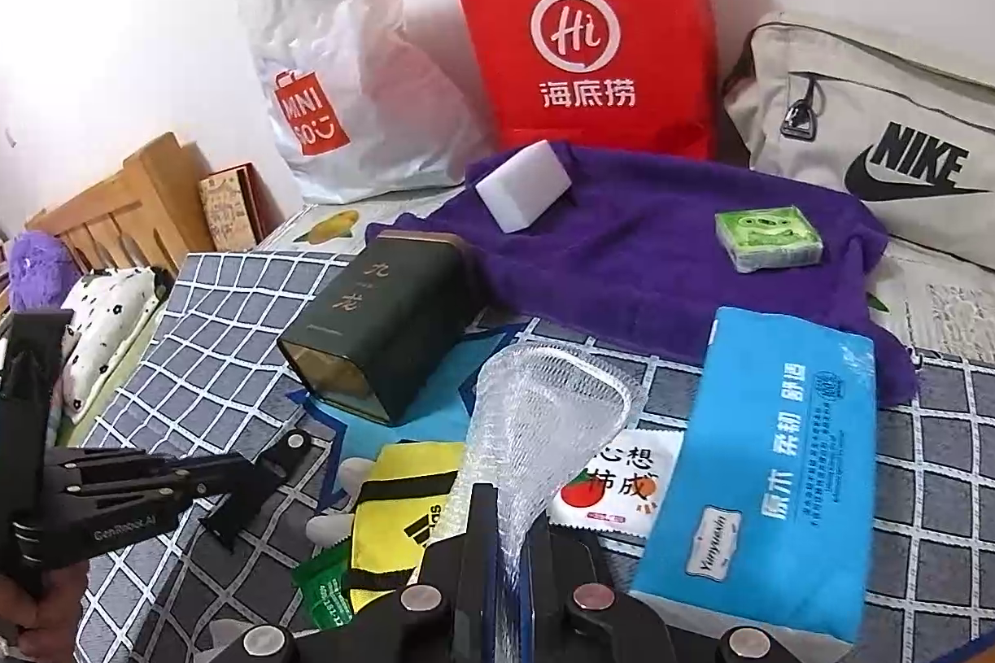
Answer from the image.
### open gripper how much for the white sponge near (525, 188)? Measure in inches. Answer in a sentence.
Side to side, the width of the white sponge near (525, 188) is about 2.2 inches.

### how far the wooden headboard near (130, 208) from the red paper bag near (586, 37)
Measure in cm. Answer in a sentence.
As the crow flies, the wooden headboard near (130, 208) to the red paper bag near (586, 37) is 109.6 centimeters.

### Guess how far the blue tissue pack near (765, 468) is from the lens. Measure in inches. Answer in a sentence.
The distance between the lens and the blue tissue pack near (765, 468) is 6.7 inches.

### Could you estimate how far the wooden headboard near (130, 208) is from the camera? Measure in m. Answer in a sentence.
From where the picture was taken, the wooden headboard near (130, 208) is about 0.895 meters away.

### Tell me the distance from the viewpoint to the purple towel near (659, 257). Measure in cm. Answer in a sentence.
The camera sees the purple towel near (659, 257) at a depth of 35.9 centimeters.

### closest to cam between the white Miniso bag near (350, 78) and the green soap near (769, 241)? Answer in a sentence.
Between the green soap near (769, 241) and the white Miniso bag near (350, 78), the nearer to the camera turns out to be the green soap.

